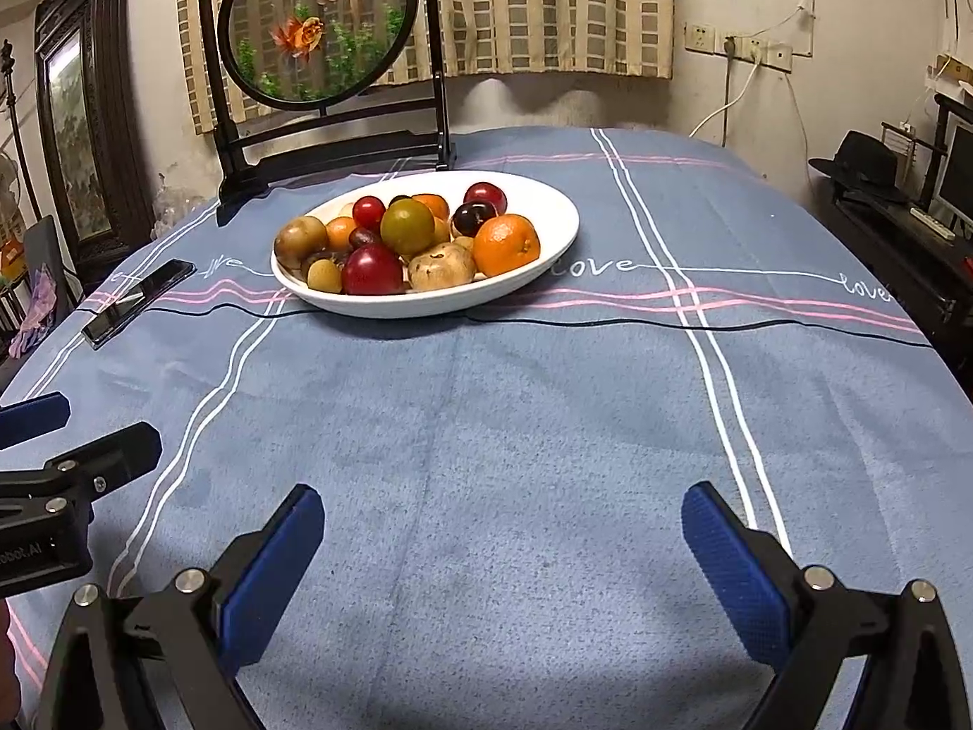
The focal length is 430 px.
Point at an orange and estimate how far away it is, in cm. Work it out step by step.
Location: (506, 245)
Edge pixels: (472, 255), (536, 232)
Size in the image = √((536 - 472)² + (255 - 232)²) = 68 px
Actual size ≈ 4.5 cm
Distance = focal length × actual size / size in the image = 430 × 4.5 / 68 = 28.5 cm
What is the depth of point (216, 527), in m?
0.17
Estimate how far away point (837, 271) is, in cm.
29.5
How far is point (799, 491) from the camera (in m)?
0.16
